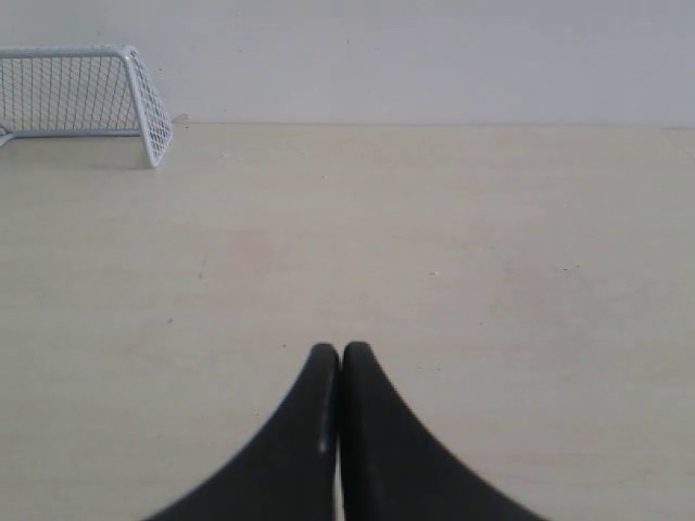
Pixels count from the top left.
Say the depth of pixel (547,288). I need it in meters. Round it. 0.41 meters
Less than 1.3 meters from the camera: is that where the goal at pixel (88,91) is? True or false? True
